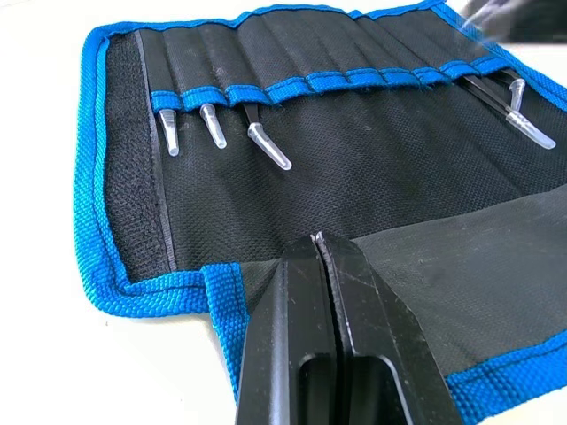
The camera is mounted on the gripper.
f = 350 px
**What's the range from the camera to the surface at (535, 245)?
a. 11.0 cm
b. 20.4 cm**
a

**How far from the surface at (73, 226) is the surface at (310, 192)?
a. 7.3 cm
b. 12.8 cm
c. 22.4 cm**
a

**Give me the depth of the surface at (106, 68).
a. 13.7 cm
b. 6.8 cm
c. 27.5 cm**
a

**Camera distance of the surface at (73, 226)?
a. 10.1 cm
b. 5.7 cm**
a

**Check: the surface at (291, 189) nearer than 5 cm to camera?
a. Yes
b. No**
b

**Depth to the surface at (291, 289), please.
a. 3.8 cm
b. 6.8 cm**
b

